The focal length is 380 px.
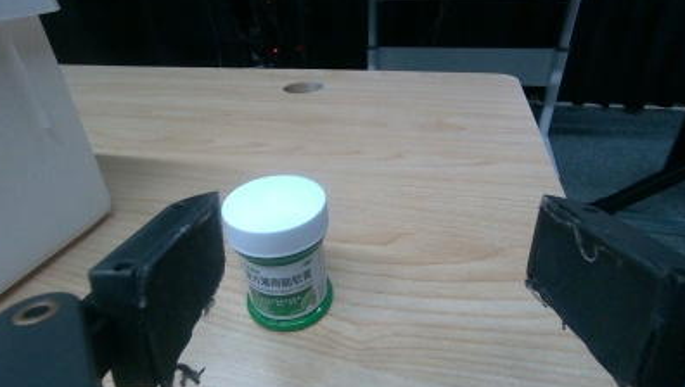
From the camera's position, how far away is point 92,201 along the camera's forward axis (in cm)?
21.9

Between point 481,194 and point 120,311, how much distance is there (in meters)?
0.223

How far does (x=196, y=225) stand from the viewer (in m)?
0.081

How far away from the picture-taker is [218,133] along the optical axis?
1.142 feet

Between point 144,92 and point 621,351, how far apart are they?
1.741 ft

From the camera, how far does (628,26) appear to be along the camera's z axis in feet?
6.231

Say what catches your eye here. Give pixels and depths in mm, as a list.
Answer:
- jar (281, 249): 136 mm

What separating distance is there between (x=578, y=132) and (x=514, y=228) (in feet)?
6.997

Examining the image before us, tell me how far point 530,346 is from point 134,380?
0.142 m

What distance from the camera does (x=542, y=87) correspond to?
5.267ft

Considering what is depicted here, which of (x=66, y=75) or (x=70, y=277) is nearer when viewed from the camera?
(x=70, y=277)

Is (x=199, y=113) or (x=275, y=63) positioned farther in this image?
(x=275, y=63)

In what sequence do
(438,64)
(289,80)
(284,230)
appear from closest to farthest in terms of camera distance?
(284,230), (289,80), (438,64)

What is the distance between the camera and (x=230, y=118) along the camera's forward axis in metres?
0.382

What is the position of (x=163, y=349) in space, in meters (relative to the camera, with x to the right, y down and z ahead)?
(-0.033, 0.029, 0.068)

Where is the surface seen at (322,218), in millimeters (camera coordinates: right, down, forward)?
(-8, 10, 145)

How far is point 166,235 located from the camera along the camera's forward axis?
2.85 inches

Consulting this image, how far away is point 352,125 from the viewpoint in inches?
13.94
